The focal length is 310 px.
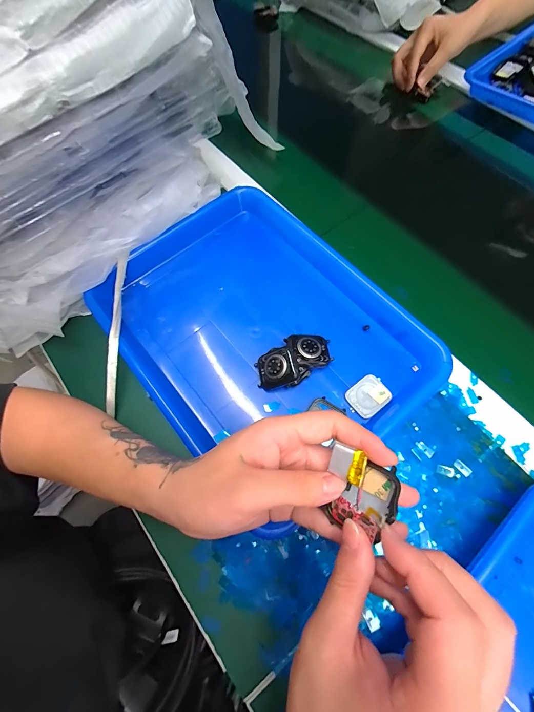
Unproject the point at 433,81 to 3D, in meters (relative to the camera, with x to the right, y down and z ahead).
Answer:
(0.259, -0.426, 0.475)

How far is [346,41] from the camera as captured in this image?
23.38 inches

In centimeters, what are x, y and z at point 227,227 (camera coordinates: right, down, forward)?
(-5.1, -16.8, 40.0)

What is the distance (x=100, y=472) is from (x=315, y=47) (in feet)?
2.942

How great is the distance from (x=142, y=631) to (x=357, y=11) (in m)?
0.975

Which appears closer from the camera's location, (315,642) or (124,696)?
(315,642)

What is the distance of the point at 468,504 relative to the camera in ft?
0.900

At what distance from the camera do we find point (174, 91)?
0.868 ft

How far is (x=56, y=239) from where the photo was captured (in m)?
0.292

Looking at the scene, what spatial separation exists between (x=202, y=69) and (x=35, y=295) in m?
0.261

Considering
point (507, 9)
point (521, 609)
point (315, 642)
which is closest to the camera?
point (315, 642)

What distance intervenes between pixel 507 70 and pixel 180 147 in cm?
54.7

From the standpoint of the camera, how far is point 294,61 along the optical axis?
2.316 feet

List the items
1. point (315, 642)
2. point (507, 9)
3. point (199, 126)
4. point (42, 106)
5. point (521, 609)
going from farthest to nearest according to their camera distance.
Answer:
point (507, 9) → point (199, 126) → point (521, 609) → point (42, 106) → point (315, 642)

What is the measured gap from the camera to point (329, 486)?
0.605 feet

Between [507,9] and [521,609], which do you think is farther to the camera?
[507,9]

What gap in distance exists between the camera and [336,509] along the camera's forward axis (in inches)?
7.53

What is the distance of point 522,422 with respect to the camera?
297mm

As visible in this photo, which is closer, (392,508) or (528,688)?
(392,508)

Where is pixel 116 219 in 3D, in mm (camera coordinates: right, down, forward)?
(-160, -145, 325)

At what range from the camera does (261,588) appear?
0.841ft

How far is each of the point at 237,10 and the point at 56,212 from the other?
745mm

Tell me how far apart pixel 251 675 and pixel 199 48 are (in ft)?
1.663
